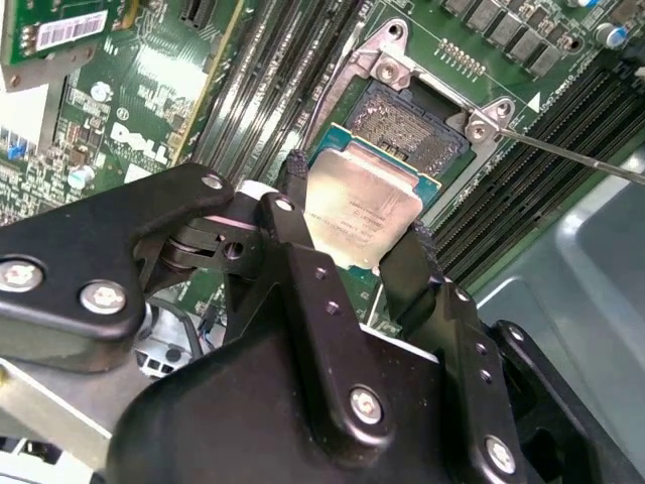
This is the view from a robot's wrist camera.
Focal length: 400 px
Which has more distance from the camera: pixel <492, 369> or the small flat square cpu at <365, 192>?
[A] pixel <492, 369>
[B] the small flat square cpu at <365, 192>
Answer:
B
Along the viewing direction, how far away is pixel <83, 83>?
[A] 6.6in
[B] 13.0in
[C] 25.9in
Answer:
A
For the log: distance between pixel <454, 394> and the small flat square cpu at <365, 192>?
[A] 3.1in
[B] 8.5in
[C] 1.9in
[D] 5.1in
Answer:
A
